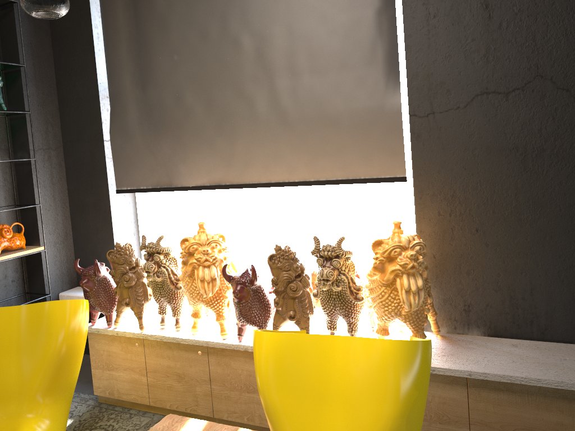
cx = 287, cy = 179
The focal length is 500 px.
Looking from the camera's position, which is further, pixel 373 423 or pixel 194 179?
pixel 194 179

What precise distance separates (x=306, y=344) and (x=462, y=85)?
148cm

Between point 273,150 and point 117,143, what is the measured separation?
129 centimetres

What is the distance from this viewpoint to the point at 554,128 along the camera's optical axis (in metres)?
2.30

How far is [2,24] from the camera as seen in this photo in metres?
3.67

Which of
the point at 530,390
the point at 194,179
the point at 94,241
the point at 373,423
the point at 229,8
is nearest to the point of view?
the point at 373,423

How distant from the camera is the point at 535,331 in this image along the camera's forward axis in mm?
2409

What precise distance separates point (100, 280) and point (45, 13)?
23502 millimetres

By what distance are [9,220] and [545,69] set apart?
3639mm

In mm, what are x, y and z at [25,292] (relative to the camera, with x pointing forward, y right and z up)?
(3784, -1996, -858)

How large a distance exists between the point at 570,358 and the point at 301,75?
2.02 m

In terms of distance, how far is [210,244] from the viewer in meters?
2.64

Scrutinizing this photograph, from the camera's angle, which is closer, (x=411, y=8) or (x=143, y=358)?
(x=411, y=8)

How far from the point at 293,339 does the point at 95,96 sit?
2.73m

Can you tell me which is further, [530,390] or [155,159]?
[155,159]

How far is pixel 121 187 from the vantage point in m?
3.73

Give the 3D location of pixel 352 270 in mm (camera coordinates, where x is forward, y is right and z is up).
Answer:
(2421, 319, -445)

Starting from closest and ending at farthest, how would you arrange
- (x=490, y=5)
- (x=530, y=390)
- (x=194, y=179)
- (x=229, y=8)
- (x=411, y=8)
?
(x=530, y=390)
(x=490, y=5)
(x=411, y=8)
(x=229, y=8)
(x=194, y=179)

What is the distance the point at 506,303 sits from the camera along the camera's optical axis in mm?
2453

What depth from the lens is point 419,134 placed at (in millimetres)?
2556

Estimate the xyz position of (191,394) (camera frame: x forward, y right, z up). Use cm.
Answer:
(284, -55, -123)

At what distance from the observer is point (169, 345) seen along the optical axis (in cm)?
287

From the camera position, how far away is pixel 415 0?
250 cm
